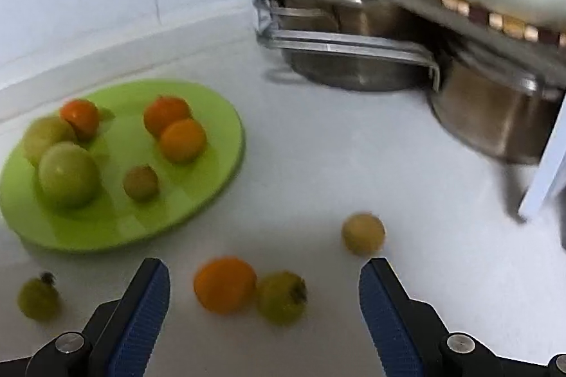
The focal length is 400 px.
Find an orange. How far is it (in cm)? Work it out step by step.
Position in the image: (224, 283)
Opposite edges: (193, 285), (255, 285)
Apparent span = 255 - 193 = 62 px
Actual span ~ 3.5 cm
Distance from the camera = focal length * actual span / apparent span = 400 * 3.5 / 62 = 22.6 cm
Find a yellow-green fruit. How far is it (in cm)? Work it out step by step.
Position in the image: (282, 292)
Opposite edges: (256, 298), (307, 298)
Apparent span = 307 - 256 = 51 px
Actual span ~ 2.7 cm
Distance from the camera = focal length * actual span / apparent span = 400 * 2.7 / 51 = 21.2 cm
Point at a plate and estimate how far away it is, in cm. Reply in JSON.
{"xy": [110, 222], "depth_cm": 26.7}
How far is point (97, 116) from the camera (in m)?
0.351
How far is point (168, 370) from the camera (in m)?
0.192
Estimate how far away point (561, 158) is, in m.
0.192
